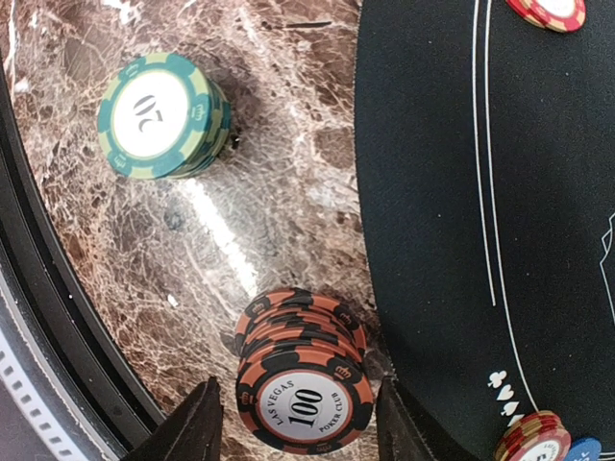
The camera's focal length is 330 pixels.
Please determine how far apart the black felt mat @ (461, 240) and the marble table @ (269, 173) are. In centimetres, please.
7.3 centimetres

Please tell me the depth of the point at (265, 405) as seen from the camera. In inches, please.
3.4 inches

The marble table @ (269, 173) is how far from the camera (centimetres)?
11.5 centimetres

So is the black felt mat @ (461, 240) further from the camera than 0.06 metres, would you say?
Yes

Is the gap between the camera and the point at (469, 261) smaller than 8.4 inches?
Yes

